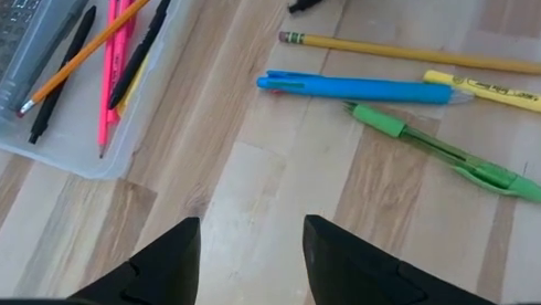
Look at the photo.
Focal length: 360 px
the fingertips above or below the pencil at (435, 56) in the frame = Below
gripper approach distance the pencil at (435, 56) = 7 inches
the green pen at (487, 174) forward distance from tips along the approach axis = 4 inches
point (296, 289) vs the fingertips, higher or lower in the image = Lower
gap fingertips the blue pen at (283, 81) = 7 inches
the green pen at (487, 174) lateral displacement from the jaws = Right: 6 inches
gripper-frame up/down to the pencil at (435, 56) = Up: 2 inches
